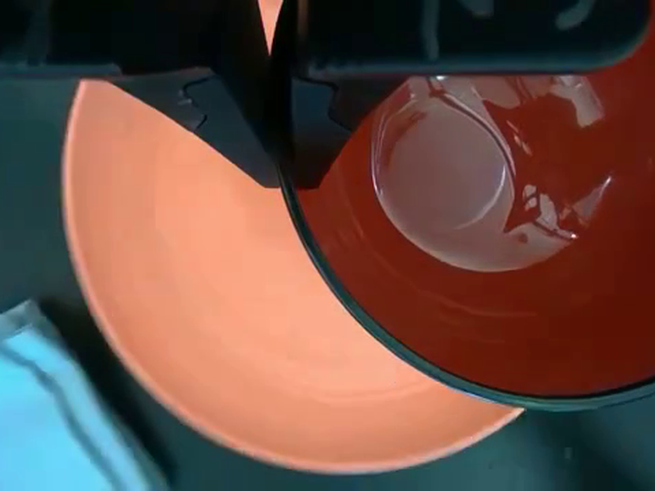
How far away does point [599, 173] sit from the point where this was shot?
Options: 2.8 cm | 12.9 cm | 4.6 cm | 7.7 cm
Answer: 12.9 cm
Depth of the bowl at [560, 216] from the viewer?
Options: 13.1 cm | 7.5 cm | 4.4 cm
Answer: 13.1 cm
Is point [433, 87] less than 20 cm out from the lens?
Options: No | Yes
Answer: Yes
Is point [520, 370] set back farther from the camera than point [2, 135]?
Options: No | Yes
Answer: No
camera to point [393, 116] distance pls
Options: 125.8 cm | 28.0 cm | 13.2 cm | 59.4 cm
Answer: 13.2 cm
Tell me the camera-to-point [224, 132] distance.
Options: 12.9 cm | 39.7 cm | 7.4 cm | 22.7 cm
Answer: 7.4 cm
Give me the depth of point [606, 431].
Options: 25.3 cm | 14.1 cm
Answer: 25.3 cm
